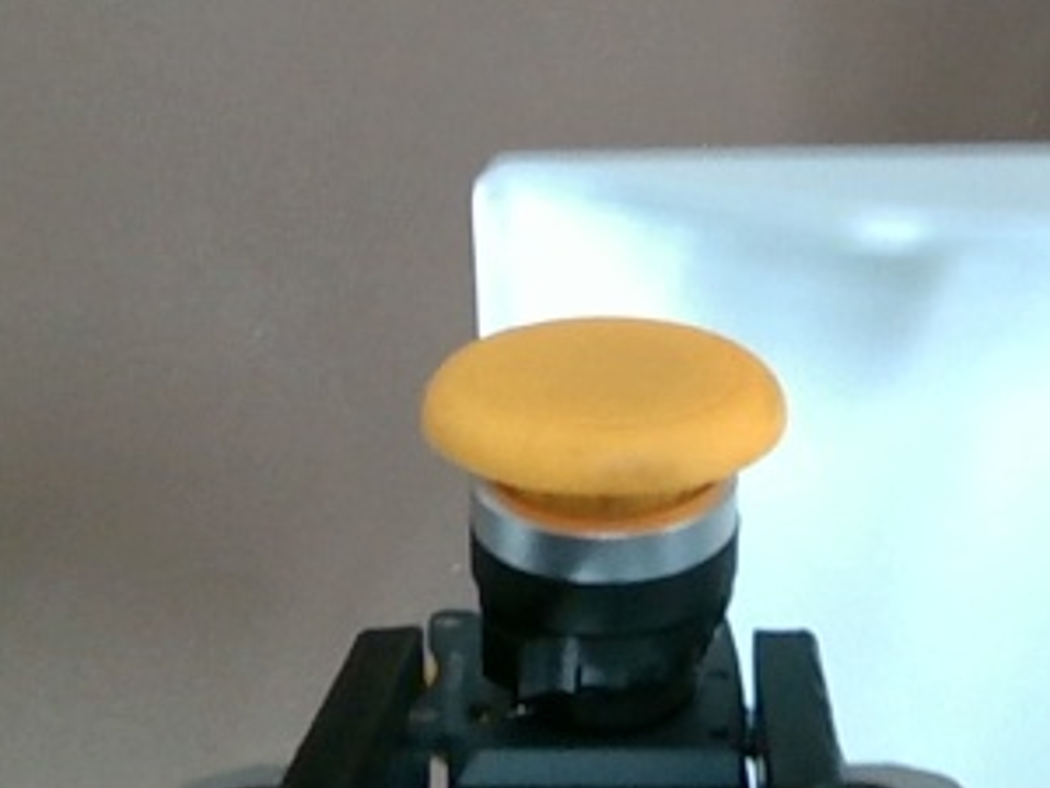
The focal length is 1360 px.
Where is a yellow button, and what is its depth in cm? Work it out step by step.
Location: (589, 411)
Edge pixels: (425, 416), (785, 416)
Span in the image = 785 - 425 = 360 px
Actual span ≈ 4.0 cm
Depth = focal length × actual span / span in the image = 1360 × 4.0 / 360 = 15.1 cm
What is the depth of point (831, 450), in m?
0.232
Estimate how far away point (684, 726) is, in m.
0.151
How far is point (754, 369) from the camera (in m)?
0.155
